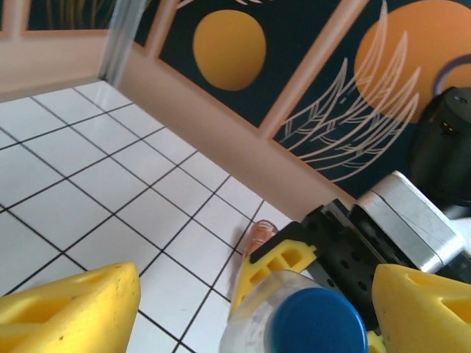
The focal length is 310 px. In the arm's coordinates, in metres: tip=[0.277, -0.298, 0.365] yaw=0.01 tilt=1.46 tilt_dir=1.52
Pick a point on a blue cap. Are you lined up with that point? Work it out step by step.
Blue cap: at (318, 322)
Spot straight below the gripper: below the image
Error right in the image ≈ 0.019 m
Error up in the image ≈ -0.010 m (measured parallel to the ground, though from here the point appears above the landing spot)
Image right, in the arm's axes = (cos(yaw), sin(yaw)) = (cos(0.01), sin(0.01)) = (1.000, 0.010)
Image up, in the arm's axes = (-sin(yaw), cos(yaw)) = (-0.010, 1.000)
Move = error right × image right + error up × image up = 0.019 × (1.000, 0.010) + (-0.010) × (-0.010, 1.000) = (0.019, -0.010) m
Target = tip + move = (0.277, -0.298) + (0.019, -0.010) = (0.296, -0.308) m
Length of the move = √(0.019² + (-0.010)²) = 0.021 m
Lined up (within 0.02 m)? 0.021 ≥ 0.02, so no
